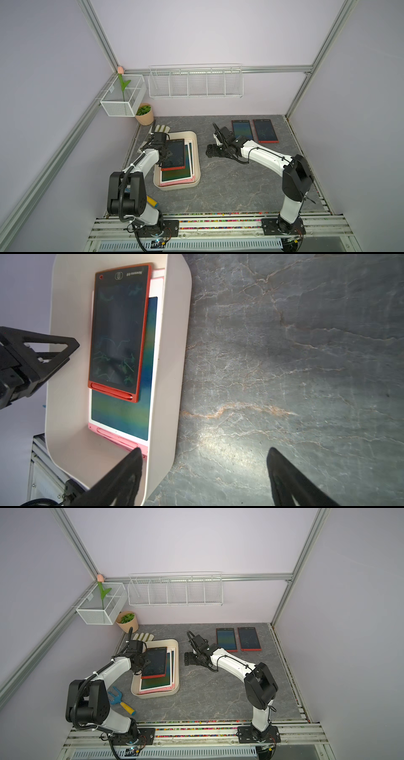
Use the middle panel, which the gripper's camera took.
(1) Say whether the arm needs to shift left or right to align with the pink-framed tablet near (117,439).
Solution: Left
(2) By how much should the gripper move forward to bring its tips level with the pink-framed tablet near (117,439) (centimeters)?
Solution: 13.3 centimeters
